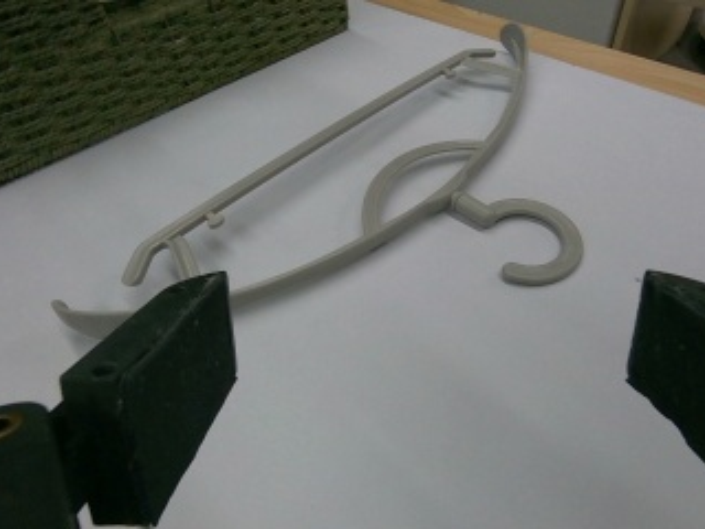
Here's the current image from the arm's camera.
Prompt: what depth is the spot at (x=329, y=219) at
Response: 12.0 inches

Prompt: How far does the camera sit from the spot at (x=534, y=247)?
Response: 10.6 inches

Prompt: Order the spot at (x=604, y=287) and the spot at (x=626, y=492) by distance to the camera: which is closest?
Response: The spot at (x=626, y=492)

